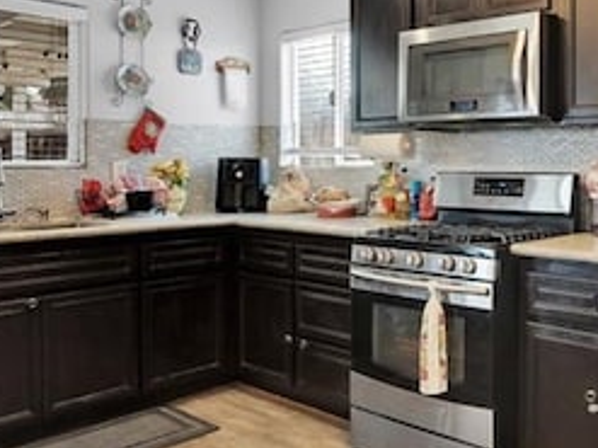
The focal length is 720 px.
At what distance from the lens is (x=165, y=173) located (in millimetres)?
4361

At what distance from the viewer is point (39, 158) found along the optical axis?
4139 millimetres

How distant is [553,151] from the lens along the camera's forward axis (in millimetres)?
3153

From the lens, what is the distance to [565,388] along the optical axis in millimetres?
2480

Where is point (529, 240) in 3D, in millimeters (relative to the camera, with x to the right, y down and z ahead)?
(899, 68, 2703)

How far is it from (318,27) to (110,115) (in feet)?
4.23

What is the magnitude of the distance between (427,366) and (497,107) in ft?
3.52

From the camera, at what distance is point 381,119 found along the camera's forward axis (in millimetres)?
3572

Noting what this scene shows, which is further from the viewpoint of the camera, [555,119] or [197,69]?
[197,69]

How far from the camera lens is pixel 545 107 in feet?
9.04

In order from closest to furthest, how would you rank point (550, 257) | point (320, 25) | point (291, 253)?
point (550, 257)
point (291, 253)
point (320, 25)

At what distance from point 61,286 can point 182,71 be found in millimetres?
1620

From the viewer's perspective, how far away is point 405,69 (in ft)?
10.7

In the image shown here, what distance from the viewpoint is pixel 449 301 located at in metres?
2.69

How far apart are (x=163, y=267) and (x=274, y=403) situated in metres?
0.87

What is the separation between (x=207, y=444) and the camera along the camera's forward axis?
3.33m

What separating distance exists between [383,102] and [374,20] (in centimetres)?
42

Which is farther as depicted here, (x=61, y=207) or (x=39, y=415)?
(x=61, y=207)

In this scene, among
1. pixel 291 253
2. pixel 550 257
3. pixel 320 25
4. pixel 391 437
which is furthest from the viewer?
pixel 320 25

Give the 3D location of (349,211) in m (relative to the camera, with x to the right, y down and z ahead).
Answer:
(0.30, -0.07, 3.92)

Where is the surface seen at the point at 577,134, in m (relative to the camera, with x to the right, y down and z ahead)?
(1.25, -0.40, 3.04)

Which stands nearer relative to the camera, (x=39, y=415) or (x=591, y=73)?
(x=591, y=73)

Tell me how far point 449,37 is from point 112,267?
6.17ft
